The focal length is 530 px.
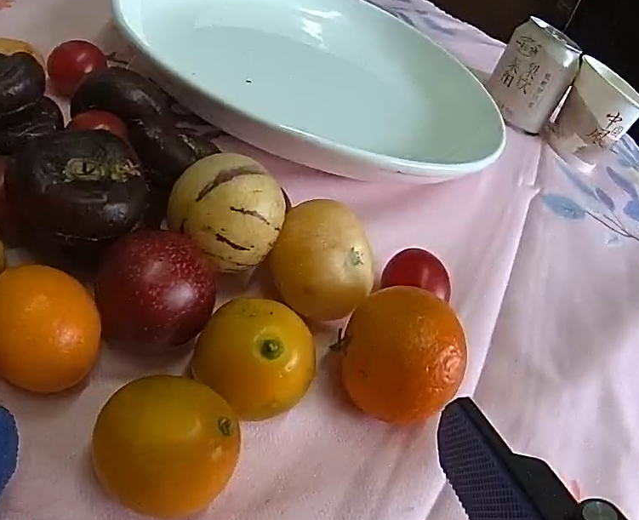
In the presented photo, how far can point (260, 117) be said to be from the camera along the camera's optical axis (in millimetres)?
212

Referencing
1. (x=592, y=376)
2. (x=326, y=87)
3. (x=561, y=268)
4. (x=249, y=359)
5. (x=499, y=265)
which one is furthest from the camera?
(x=326, y=87)

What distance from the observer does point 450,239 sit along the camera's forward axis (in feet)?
0.880

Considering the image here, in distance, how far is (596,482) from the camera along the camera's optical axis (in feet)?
0.622

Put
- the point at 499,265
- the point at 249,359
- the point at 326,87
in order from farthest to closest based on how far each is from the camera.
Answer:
the point at 326,87 → the point at 499,265 → the point at 249,359

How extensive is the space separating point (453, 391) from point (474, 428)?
0.062 m

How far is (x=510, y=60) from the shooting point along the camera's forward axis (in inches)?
15.96

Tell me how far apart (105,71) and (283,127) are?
79mm

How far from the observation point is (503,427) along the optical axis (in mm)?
191

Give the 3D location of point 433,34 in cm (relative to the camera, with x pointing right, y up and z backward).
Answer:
(12.8, 23.6, -51.4)

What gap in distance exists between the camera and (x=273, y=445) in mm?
155

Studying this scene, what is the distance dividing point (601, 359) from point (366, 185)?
154mm

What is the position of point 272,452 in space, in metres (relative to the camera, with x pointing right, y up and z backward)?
(-0.013, -0.059, -0.154)

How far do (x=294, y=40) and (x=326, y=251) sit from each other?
23.7 cm

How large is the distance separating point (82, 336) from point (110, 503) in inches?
1.85

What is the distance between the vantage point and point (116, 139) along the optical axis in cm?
16.1

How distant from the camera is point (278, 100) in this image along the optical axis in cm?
28.7

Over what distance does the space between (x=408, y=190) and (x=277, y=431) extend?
16.6 cm

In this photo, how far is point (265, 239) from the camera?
17.2 centimetres

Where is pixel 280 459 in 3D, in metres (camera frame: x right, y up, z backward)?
(-0.011, -0.061, -0.153)

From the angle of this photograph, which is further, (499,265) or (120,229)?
(499,265)

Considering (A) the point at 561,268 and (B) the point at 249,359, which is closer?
(B) the point at 249,359

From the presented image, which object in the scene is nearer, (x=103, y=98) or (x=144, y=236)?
(x=144, y=236)
